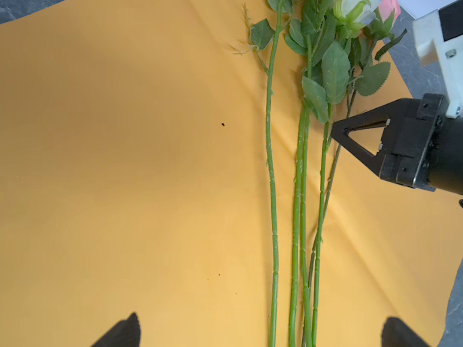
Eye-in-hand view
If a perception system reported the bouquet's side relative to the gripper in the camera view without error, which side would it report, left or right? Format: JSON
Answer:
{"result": "right"}
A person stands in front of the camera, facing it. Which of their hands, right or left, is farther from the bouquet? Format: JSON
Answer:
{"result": "right"}
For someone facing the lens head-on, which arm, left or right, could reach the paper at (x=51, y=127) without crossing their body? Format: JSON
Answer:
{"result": "right"}
